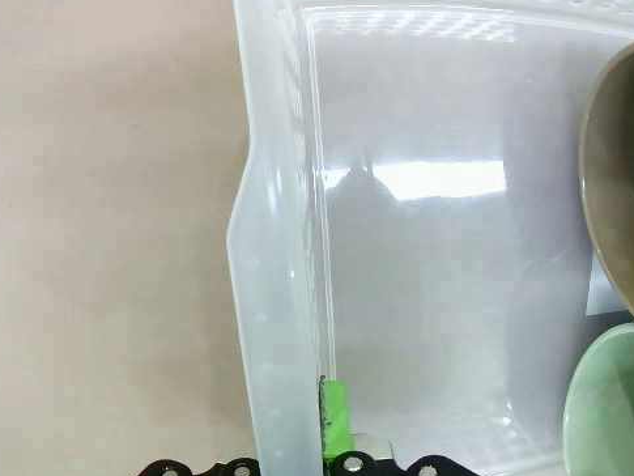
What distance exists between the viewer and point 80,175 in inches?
5.89

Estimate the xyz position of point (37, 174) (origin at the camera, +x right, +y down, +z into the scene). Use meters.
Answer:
(-0.098, -0.024, 0.146)

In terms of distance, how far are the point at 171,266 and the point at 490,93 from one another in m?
0.131

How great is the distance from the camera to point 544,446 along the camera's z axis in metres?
0.196

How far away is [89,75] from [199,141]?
0.047 meters

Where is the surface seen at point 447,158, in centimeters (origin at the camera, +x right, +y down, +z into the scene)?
(4.6, -2.8, 16.3)

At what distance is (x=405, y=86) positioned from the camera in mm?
157

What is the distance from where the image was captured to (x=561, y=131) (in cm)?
16.7

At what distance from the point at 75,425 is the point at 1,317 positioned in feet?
0.178

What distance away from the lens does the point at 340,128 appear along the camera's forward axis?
0.157 meters

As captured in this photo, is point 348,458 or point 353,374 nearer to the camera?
point 348,458

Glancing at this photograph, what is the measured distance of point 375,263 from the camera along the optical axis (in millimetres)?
167

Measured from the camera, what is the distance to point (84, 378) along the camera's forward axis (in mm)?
164

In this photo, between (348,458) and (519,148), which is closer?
(348,458)

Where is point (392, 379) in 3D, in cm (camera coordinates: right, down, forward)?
(3.0, 5.5, 17.7)

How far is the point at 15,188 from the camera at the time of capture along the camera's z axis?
145 millimetres

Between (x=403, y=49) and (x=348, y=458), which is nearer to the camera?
(x=348, y=458)

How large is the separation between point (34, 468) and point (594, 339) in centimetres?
26.0

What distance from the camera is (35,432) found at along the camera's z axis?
16.4cm

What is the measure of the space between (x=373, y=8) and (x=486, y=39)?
4.3cm

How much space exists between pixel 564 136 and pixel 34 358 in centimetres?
22.6
